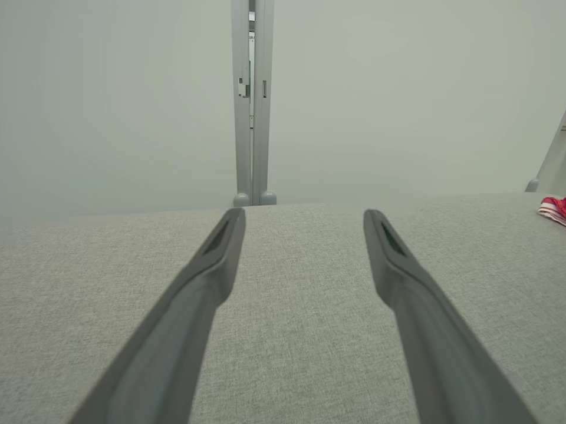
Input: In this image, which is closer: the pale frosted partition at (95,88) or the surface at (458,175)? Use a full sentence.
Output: Out of the pale frosted partition at (95,88) and the surface at (458,175), closest to the camera is the pale frosted partition at (95,88).
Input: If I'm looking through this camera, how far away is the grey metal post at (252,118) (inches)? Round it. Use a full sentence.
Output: From where the picture was taken, the grey metal post at (252,118) is about 25 in away.
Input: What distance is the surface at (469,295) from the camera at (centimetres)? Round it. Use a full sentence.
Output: From the viewpoint of this photo, the surface at (469,295) is 25 cm away.
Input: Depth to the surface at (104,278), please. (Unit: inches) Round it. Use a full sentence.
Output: Along the camera's viewing axis, the surface at (104,278) is 10 in out.
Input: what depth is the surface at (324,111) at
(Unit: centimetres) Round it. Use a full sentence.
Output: Seen from the camera, the surface at (324,111) lies at a depth of 66 cm.
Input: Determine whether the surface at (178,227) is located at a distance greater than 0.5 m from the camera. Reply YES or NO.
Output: NO
